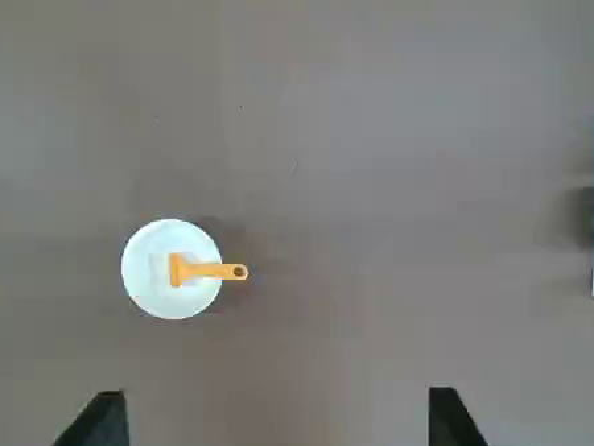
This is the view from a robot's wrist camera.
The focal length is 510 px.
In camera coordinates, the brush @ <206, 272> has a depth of 23.9 inches.
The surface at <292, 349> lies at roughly 25.8 inches from the camera.
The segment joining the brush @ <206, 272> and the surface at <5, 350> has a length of 11.7 inches.
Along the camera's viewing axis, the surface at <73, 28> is 24.2 inches out.
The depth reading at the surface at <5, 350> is 26.4 inches.
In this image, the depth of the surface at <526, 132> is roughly 23.9 inches.
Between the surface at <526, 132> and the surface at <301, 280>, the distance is 12.9 inches.
